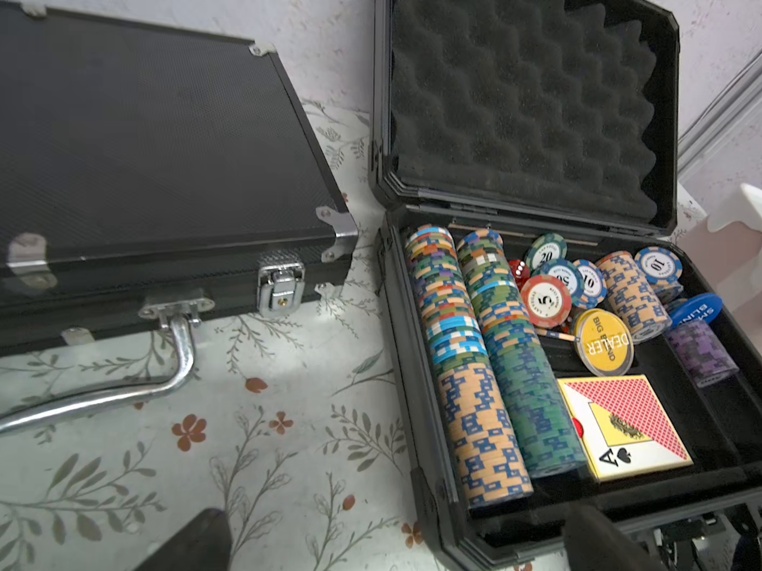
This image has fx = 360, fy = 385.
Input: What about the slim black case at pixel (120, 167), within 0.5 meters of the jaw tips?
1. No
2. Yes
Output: 2.
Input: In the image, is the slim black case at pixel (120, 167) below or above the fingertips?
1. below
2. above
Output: 2.
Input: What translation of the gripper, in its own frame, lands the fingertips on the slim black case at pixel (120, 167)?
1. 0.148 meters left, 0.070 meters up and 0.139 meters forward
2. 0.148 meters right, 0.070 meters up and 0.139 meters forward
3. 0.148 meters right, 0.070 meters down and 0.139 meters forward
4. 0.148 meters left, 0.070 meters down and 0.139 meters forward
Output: 1.
